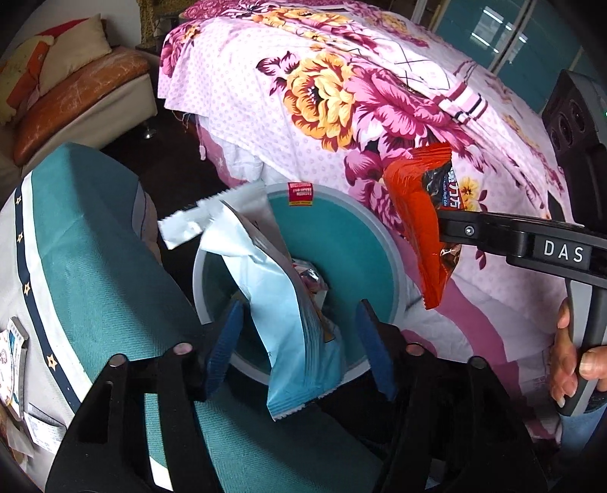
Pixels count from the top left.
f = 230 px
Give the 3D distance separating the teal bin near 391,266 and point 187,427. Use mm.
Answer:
Somewhere around 265 mm.
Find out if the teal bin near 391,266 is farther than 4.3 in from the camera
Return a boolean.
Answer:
True
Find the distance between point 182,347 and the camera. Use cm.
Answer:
Somewhere near 7.3 cm.
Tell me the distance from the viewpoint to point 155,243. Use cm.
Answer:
I'd estimate 43.6 cm.
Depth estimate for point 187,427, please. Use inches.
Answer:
It's 1.6 in away.
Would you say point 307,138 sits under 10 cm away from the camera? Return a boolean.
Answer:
False
